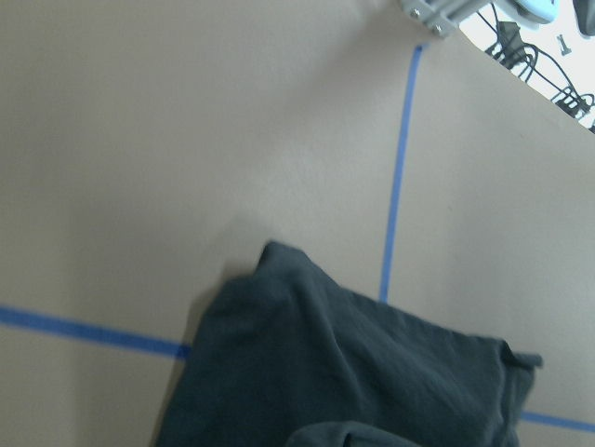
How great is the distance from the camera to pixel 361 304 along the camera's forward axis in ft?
1.22

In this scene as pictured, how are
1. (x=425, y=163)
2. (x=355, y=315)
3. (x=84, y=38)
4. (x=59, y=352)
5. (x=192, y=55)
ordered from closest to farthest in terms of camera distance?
(x=59, y=352)
(x=84, y=38)
(x=192, y=55)
(x=355, y=315)
(x=425, y=163)

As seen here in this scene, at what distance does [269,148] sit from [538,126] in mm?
401

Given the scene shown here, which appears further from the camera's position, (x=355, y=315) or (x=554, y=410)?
(x=554, y=410)

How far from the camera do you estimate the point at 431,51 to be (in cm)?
47.6

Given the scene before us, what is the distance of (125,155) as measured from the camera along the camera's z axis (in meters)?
0.30

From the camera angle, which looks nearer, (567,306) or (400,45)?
(400,45)

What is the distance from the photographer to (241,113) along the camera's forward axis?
0.35 m

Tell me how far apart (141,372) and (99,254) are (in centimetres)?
8.1

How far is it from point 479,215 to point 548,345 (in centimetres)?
17.8

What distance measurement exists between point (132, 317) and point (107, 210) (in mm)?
72

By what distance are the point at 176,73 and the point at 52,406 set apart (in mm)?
239

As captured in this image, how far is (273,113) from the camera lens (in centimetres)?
36.3

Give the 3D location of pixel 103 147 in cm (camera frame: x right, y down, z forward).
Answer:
(-13.1, -5.3, 29.2)

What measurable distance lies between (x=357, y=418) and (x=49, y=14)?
1.216 feet

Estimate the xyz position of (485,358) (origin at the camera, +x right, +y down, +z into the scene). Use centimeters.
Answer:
(18.8, 13.2, 43.4)

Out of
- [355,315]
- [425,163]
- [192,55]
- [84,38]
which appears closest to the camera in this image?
[84,38]

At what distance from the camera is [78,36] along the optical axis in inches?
11.61

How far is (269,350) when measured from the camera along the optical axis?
32.0cm

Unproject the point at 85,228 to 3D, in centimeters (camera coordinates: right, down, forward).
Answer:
(-13.7, 0.2, 27.9)

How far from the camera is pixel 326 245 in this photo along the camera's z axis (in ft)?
1.21

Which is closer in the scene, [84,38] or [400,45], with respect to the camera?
[84,38]

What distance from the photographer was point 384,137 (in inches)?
16.60
